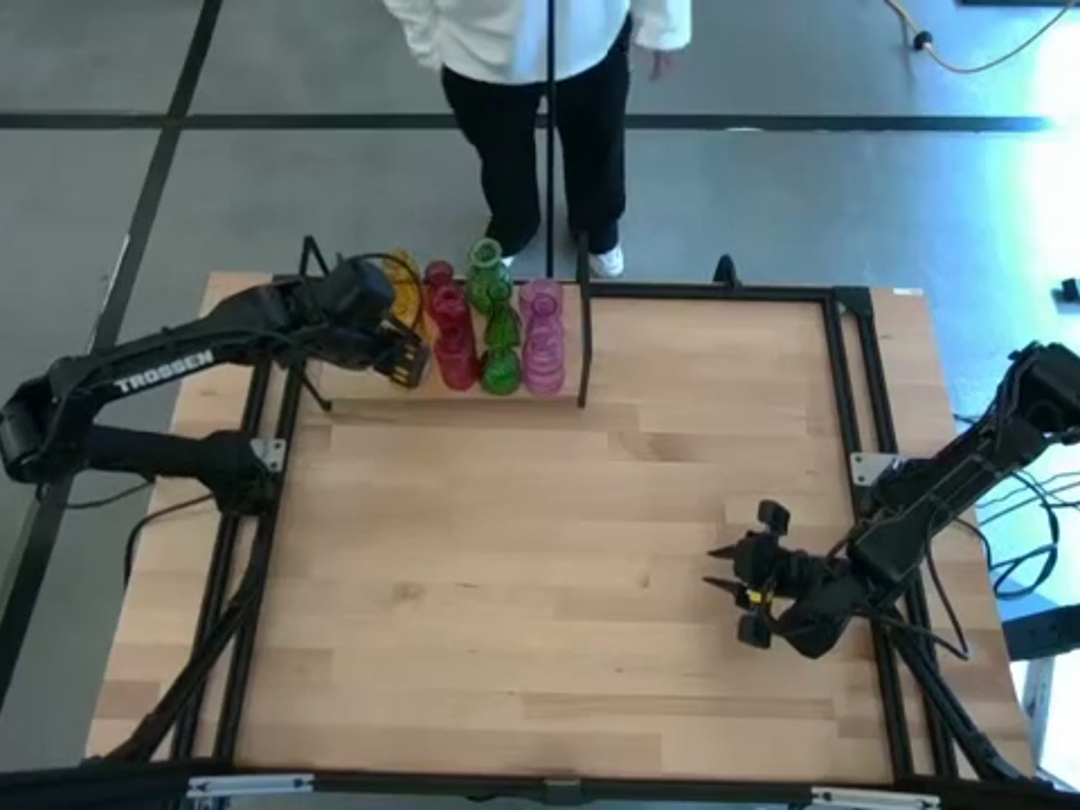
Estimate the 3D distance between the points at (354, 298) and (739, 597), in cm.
58.5
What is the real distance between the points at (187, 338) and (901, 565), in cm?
77.7
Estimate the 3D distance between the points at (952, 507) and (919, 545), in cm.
5.5
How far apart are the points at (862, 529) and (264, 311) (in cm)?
68.4
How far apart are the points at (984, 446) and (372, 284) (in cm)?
65.0
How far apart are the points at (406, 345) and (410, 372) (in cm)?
3.4
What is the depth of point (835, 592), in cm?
77.9
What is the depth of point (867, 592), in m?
0.783
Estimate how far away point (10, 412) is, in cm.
69.5
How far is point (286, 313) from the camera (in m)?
0.753
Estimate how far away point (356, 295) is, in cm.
77.9
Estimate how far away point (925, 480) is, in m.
0.881
